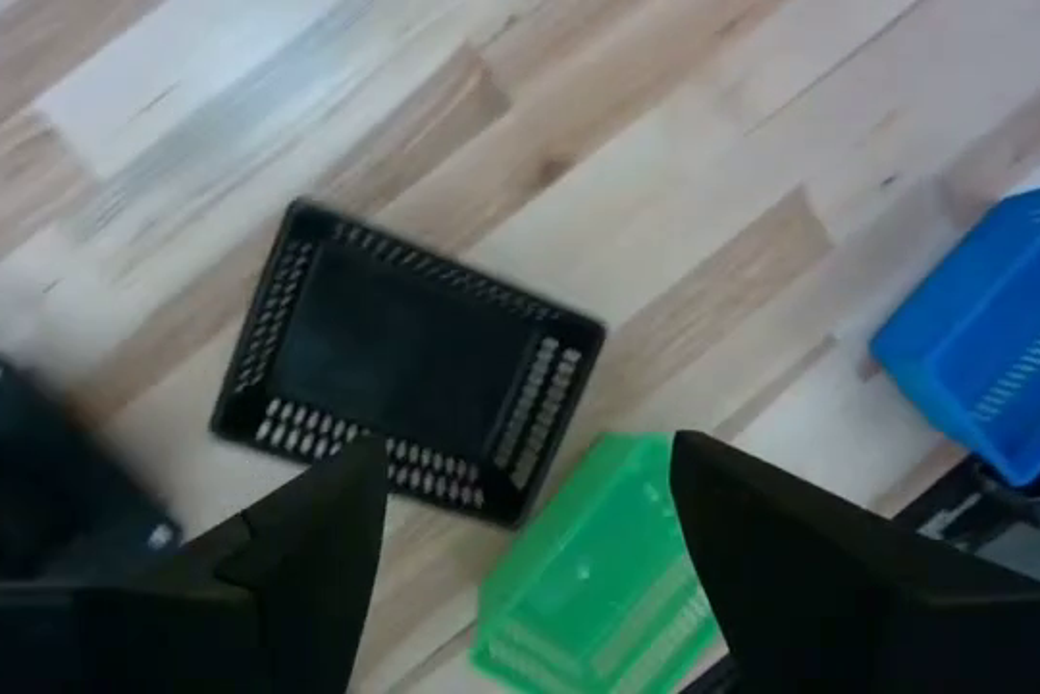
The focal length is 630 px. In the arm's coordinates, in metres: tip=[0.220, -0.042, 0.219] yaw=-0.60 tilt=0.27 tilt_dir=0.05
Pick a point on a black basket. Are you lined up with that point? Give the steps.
Black basket: at (395, 347)
Going straight down, the gripper lands at: (398, 311)
Gap right in the image ≈ -0.002 m
Gap up in the image ≈ -0.020 m
Image right, in the arm's axes = (cos(yaw), sin(yaw)) = (cos(-0.60), sin(-0.60)) = (0.825, -0.565)
Image up, in the arm's axes = (-sin(yaw), cos(yaw)) = (0.565, 0.825)
Move = gap right · image right + gap up · image up = -0.002 · (0.825, -0.565) + (-0.020) · (0.565, 0.825) = (-0.013, -0.015) m
Goal = tip + move = (0.220, -0.042) + (-0.013, -0.015) = (0.207, -0.057) m
Distance to move = √((-0.013)² + (-0.015)²) = 0.01985 m
Lined up (within 0.02 m)? 0.01985 < 0.02, so yes
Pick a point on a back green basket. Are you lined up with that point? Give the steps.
Back green basket: at (596, 619)
Going straight down, the gripper lands at: (398, 311)
Gap right in the image ≈ 0.120 m
Gap up in the image ≈ -0.200 m
Image right, in the arm's axes = (cos(yaw), sin(yaw)) = (cos(-0.60), sin(-0.60)) = (0.825, -0.565)
Image up, in the arm's axes = (-sin(yaw), cos(yaw)) = (0.565, 0.825)
Move = gap right · image right + gap up · image up = 0.120 · (0.825, -0.565) + (-0.200) · (0.565, 0.825) = (-0.014, -0.233) m
Goal = tip + move = (0.220, -0.042) + (-0.014, -0.233) = (0.206, -0.275) m
Distance to move = √((-0.014)² + (-0.233)²) = 0.233 m
Lined up (within 0.02 m)? 0.233 ≥ 0.02, so no
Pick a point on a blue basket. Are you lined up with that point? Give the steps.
Blue basket: at (977, 346)
Going straight down, the gripper lands at: (398, 311)
Gap right in the image ≈ 0.380 m
Gap up in the image ≈ -0.032 m
Image right, in the arm's axes = (cos(yaw), sin(yaw)) = (cos(-0.60), sin(-0.60)) = (0.825, -0.565)
Image up, in the arm's axes = (-sin(yaw), cos(yaw)) = (0.565, 0.825)
Move = gap right · image right + gap up · image up = 0.380 · (0.825, -0.565) + (-0.032) · (0.565, 0.825) = (0.295, -0.241) m
Goal = tip + move = (0.220, -0.042) + (0.295, -0.241) = (0.515, -0.283) m
Distance to move = √(0.295² + (-0.241)²) = 0.381 m
Lined up (within 0.02 m)? 0.381 ≥ 0.02, so no
